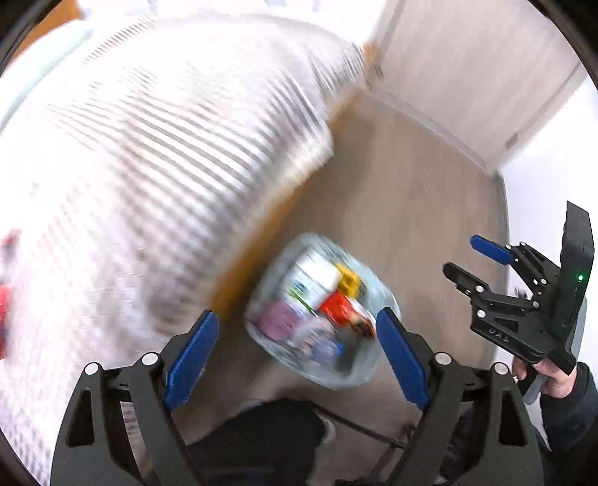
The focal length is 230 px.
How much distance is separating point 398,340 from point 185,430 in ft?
2.36

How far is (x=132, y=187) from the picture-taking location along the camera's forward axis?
6.03 inches

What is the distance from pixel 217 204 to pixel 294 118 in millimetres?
121

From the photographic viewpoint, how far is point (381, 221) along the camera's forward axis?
757mm

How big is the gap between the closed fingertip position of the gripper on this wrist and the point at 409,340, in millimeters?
67

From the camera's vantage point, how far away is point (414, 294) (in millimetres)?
691

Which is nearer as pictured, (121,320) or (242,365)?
(121,320)

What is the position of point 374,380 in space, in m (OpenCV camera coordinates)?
(0.238, 0.398, 0.599)

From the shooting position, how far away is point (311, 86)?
0.22 metres

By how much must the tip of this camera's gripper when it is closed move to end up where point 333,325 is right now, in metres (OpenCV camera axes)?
(0.072, 0.112, 0.305)

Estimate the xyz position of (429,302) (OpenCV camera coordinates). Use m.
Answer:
(0.460, 0.177, 0.688)

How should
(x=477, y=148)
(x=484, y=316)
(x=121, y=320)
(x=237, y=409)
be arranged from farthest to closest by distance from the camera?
1. (x=477, y=148)
2. (x=237, y=409)
3. (x=484, y=316)
4. (x=121, y=320)

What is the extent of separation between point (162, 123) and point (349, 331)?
18.22 inches

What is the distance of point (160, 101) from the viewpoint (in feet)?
0.65

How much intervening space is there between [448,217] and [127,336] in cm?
104.6

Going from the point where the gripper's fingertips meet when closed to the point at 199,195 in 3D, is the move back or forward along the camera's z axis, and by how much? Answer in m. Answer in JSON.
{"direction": "forward", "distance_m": 0.035}

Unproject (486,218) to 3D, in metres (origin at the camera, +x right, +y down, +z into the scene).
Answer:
(0.957, -0.161, 0.860)

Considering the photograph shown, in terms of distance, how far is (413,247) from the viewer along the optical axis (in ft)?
2.44

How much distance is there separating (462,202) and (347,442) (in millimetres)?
1078

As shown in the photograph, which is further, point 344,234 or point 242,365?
point 344,234

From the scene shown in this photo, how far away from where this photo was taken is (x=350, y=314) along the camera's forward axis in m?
0.44

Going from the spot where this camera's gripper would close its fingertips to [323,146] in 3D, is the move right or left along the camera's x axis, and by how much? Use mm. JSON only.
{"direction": "right", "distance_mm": 30}

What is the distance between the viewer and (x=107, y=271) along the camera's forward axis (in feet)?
0.42

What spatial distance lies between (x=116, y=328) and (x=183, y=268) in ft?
0.23

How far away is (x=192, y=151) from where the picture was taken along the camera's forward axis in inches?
6.96

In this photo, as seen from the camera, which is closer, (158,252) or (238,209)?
(158,252)

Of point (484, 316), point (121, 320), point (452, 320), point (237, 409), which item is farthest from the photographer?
point (452, 320)
